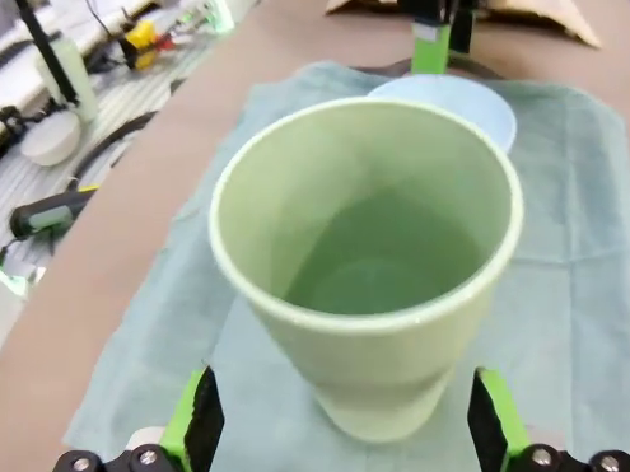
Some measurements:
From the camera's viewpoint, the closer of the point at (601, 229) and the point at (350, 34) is the point at (601, 229).
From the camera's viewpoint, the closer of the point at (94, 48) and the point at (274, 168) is the point at (274, 168).
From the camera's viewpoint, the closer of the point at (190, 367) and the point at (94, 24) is the point at (190, 367).
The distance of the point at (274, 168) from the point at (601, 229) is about 9.9 in.
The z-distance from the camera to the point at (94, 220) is 15.3 in.
